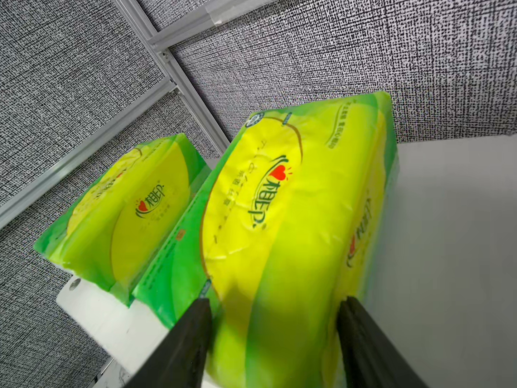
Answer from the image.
The bright green-and-yellow soft tissue pack at [103, 240]: how far in front of the fingers, along the direction the hand points in inches? Leave out the unit.
Answer: 3.0
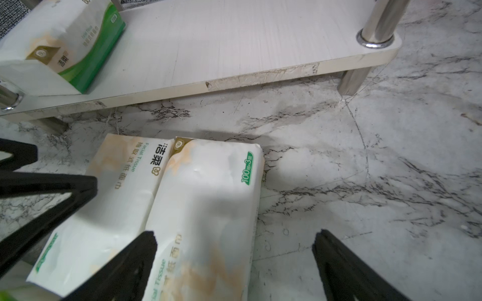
The outer white pack at [203, 216]: how far in front of the fingers, along the direction the hand points in inches? Leave out the unit.
Answer: 1.2
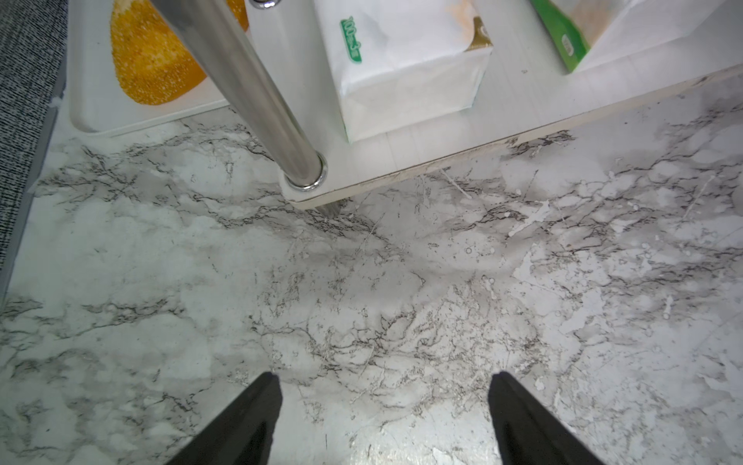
The outer white pack at [408, 52]: how far in front of the fingers, along the direction the hand points in inches? Leave out the unit.
Answer: 3.7
